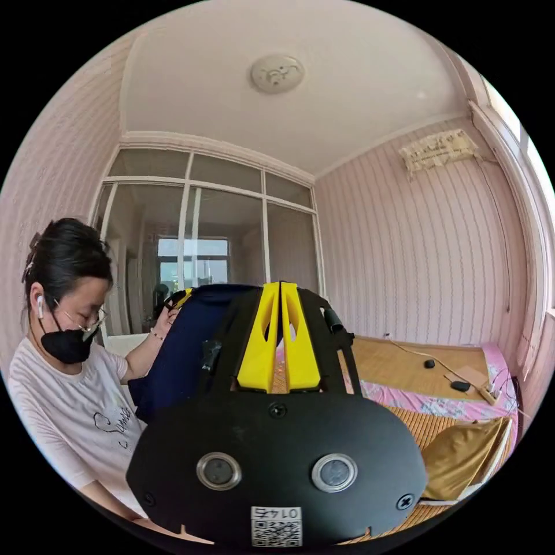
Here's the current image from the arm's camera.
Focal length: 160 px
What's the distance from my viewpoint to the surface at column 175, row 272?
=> approx. 132.5 cm
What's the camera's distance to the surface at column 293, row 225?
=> approx. 200.0 cm
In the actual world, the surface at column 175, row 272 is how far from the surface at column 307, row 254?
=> approx. 157.4 cm
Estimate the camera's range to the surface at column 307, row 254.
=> approx. 210.6 cm
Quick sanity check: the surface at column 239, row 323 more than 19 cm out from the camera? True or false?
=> false
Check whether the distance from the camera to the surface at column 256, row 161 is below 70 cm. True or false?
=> false
